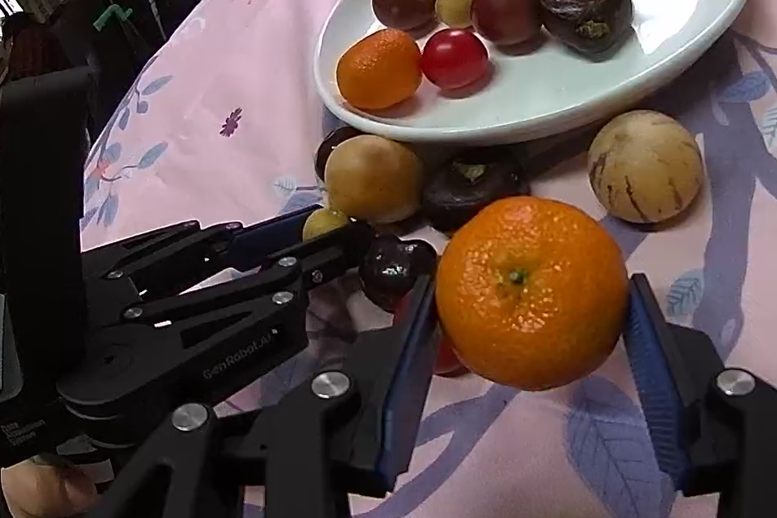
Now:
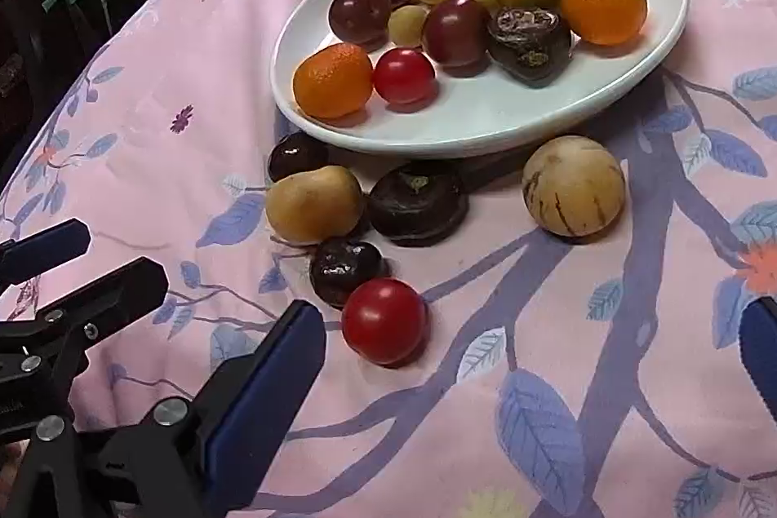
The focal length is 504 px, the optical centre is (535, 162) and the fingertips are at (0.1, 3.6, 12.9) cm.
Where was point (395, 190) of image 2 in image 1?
[448, 182]
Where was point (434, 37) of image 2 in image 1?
[484, 14]
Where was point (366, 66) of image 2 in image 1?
[412, 51]
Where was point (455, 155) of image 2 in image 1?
[512, 139]
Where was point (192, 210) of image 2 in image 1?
[242, 215]
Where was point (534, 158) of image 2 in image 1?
[599, 138]
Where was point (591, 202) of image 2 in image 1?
[666, 184]
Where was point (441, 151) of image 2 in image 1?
[497, 136]
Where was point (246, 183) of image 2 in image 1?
[297, 182]
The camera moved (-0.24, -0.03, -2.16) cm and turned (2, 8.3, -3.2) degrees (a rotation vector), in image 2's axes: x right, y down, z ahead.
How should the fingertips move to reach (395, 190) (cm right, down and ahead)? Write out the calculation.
Match in image 1: (448, 182)
Lens distortion: too large to triangulate
Estimated depth ≈ 21.6 cm
Right of the camera ≈ -6.2 cm
Down from the camera ≈ 1.2 cm
Offset = (right, down, depth) − fingertips = (-6.2, 1.2, 21.6) − (0.1, 3.6, 12.9) = (-6.3, -2.4, 8.7) cm
Would the fingertips close on that exact spot? no
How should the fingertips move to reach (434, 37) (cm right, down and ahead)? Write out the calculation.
Match in image 1: (484, 14)
Lens distortion: too large to triangulate
Estimated depth ≈ 26.4 cm
Right of the camera ≈ -5.5 cm
Down from the camera ≈ -6.8 cm
Offset = (right, down, depth) − fingertips = (-5.5, -6.8, 26.4) − (0.1, 3.6, 12.9) = (-5.6, -10.4, 13.5) cm
Would the fingertips close on that exact spot? no
